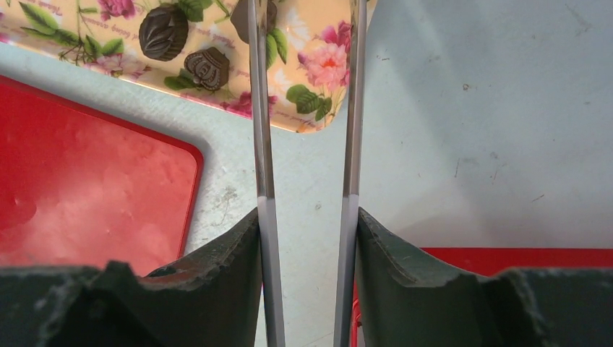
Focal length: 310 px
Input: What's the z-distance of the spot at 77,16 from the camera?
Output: That's 20.3 centimetres.
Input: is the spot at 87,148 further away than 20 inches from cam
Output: No
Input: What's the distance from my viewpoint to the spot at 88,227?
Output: The camera is 27.0 centimetres from the spot at 88,227.
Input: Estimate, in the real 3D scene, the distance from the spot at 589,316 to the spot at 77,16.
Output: I get 27.6 centimetres.
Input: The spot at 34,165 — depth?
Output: Roughly 25.1 centimetres.
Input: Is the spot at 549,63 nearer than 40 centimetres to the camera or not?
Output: Yes
